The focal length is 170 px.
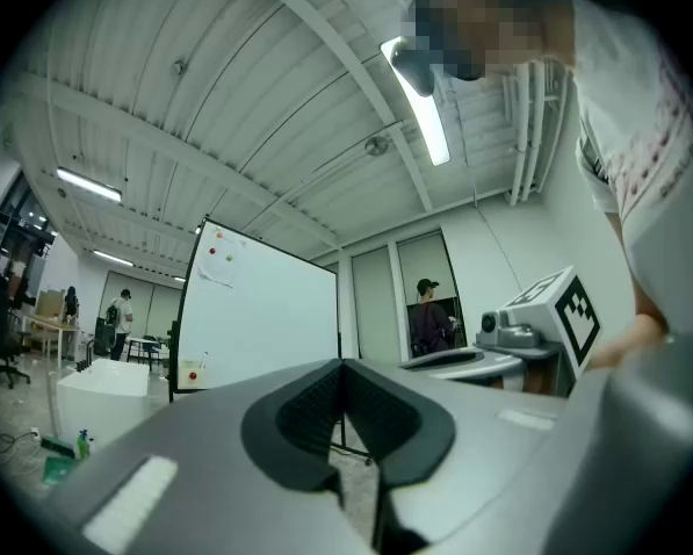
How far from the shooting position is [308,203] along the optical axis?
2.295 meters

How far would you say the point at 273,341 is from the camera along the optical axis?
0.957 meters

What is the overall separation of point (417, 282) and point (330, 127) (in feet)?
7.087

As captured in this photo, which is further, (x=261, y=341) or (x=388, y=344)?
(x=388, y=344)

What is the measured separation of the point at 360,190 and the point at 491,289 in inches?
79.83

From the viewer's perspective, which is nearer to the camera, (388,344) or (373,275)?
(388,344)

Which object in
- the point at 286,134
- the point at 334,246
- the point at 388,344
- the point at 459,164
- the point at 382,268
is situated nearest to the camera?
the point at 286,134

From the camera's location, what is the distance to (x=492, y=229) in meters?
1.839

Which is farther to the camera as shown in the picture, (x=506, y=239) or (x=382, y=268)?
(x=382, y=268)

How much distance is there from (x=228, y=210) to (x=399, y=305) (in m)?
2.838

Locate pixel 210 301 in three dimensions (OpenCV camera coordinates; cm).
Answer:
(-65.9, 11.7, 72.1)

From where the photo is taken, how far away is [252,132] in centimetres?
126.9

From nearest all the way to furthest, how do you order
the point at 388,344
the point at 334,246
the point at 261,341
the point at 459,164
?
the point at 261,341
the point at 459,164
the point at 388,344
the point at 334,246

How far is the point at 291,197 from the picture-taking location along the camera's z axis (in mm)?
2171

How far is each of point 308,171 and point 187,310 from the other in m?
1.813

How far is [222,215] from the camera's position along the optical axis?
89.66 inches

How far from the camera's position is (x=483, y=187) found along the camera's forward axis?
1.853m

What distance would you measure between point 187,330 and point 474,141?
2753mm

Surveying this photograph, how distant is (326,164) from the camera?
59.75 inches

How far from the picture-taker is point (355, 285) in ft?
9.590

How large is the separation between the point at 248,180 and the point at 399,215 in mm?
2144

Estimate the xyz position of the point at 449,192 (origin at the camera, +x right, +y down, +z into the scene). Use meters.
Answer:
(1.398, -1.155, 2.034)

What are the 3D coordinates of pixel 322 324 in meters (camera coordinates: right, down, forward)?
(-0.190, 0.368, 1.331)
